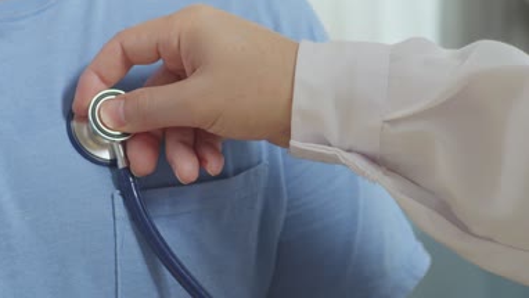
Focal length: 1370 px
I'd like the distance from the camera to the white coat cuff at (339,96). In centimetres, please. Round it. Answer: roughly 88 cm
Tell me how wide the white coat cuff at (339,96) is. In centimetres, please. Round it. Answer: roughly 7 cm
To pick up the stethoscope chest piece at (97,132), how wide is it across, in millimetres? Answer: roughly 44 mm
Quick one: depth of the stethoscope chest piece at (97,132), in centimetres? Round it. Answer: roughly 88 cm
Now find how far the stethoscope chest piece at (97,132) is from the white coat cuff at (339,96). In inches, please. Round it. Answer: roughly 6 in
